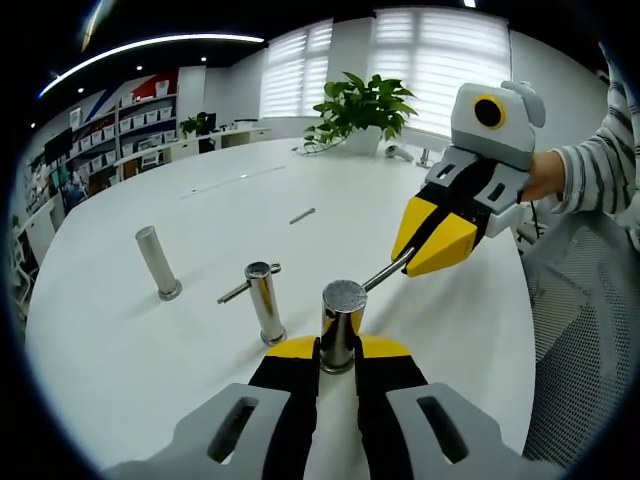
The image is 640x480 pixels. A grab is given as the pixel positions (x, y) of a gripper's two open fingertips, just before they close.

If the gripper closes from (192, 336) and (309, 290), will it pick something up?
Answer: Yes

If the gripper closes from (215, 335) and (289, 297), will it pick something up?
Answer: Yes

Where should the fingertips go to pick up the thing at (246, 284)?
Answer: [[213, 355], [285, 280]]

